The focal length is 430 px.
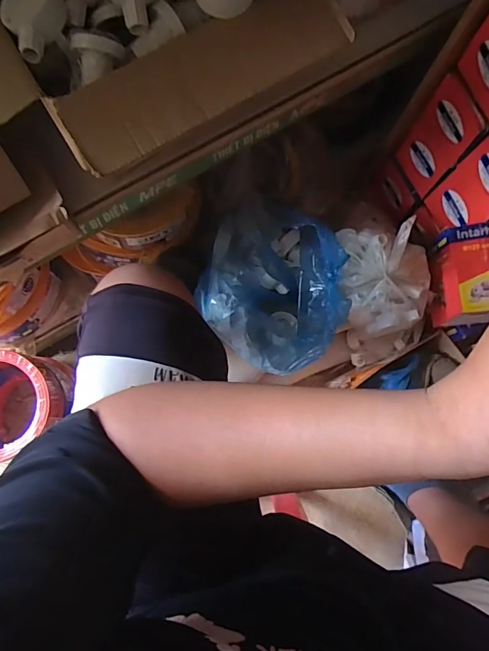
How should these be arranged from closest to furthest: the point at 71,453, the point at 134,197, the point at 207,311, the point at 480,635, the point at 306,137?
the point at 71,453, the point at 480,635, the point at 134,197, the point at 207,311, the point at 306,137

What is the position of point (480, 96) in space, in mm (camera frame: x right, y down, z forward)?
(375, -364, 754)

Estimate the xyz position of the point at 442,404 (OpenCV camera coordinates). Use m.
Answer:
(0.094, 0.039, 0.207)

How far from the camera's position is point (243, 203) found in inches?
36.06

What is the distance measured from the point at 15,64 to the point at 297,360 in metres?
0.62

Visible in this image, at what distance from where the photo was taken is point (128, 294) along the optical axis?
1.243 ft

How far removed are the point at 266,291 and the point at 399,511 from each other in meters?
0.55

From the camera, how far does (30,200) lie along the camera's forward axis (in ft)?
1.92

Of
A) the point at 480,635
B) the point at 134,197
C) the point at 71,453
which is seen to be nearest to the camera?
the point at 71,453

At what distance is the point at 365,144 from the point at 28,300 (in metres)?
0.86

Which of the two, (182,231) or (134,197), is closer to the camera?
(134,197)

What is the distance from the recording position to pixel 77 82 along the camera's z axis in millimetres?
472

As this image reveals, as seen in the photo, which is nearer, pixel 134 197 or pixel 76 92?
pixel 76 92

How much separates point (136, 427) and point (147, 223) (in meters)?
0.57

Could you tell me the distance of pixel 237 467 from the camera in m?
0.25

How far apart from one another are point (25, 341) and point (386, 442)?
0.91 m

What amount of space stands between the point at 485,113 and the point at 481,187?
0.402 feet

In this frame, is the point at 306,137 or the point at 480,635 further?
the point at 306,137

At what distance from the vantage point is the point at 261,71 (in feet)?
1.56

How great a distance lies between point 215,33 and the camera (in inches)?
18.97

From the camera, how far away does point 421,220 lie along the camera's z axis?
3.285 feet

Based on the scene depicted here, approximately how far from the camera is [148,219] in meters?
0.76

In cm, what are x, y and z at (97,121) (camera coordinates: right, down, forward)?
(-15.3, -21.0, 45.6)
